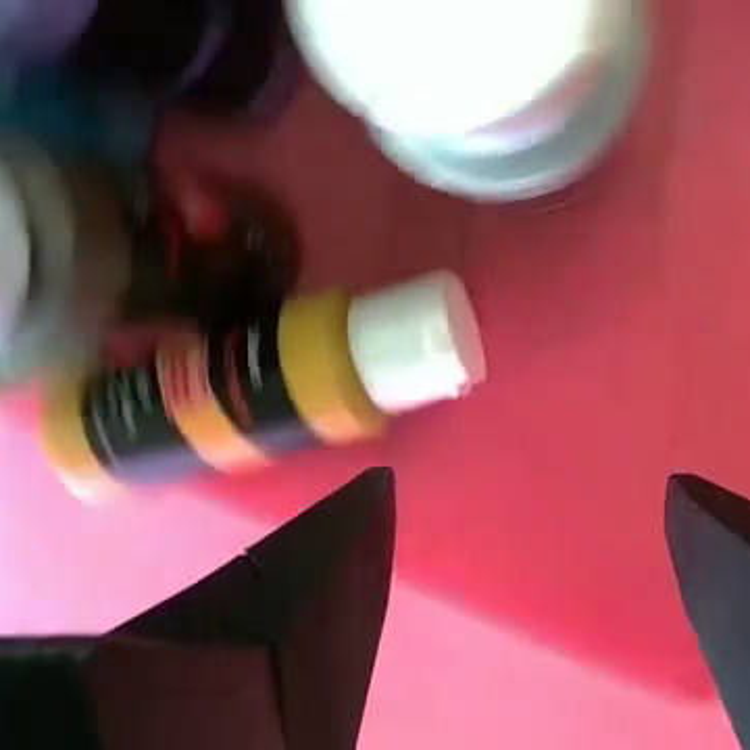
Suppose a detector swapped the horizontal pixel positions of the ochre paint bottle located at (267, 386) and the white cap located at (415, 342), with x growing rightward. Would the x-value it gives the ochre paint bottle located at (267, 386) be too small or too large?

too large

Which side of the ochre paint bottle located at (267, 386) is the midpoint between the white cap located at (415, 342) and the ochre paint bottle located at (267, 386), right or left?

right

